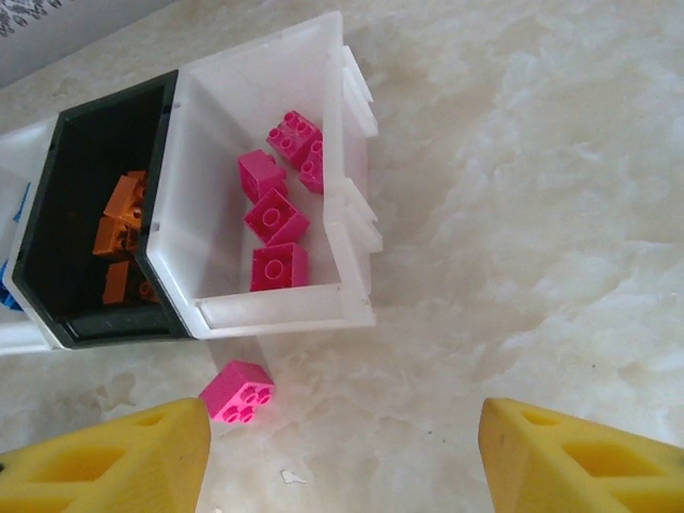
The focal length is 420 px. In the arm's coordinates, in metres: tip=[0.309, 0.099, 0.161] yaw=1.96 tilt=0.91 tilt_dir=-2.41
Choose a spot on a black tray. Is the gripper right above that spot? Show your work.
Black tray: pixel (64, 321)
Going straight down, the gripper lands at: (455, 426)
Gap right in the picture ≈ -0.259 m
Gap up in the picture ≈ 0.072 m
Picture right, in the arm's axes = (cos(yaw), sin(yaw)) = (cos(1.96), sin(1.96)) = (-0.379, 0.925)
Picture up, in the arm's axes = (-sin(yaw), cos(yaw)) = (-0.925, -0.379)
Move = gap right × picture right + gap up × picture up = -0.259 × (-0.379, 0.925) + 0.072 × (-0.925, -0.379) = (0.032, -0.267) m
New position = tip + move = (0.309, 0.099) + (0.032, -0.267) = (0.341, -0.168) m
Distance to move = √(0.032² + (-0.267)²) = 0.269 m
Lined up (within 0.02 m)? 0.269 ≥ 0.02, so no
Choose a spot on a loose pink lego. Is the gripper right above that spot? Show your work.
Loose pink lego: pixel (237, 391)
Going straight down, the gripper lands at: (455, 426)
Gap right in the picture ≈ -0.117 m
Gap up in the picture ≈ 0.020 m
Picture right, in the arm's axes = (cos(yaw), sin(yaw)) = (cos(1.96), sin(1.96)) = (-0.379, 0.925)
Picture up, in the arm's axes = (-sin(yaw), cos(yaw)) = (-0.925, -0.379)
Move = gap right × picture right + gap up × picture up = -0.117 × (-0.379, 0.925) + 0.020 × (-0.925, -0.379) = (0.026, -0.116) m
New position = tip + move = (0.309, 0.099) + (0.026, -0.116) = (0.335, -0.017) m
Distance to move = √(0.026² + (-0.116)²) = 0.119 m
Lined up (within 0.02 m)? 0.119 ≥ 0.02, so no
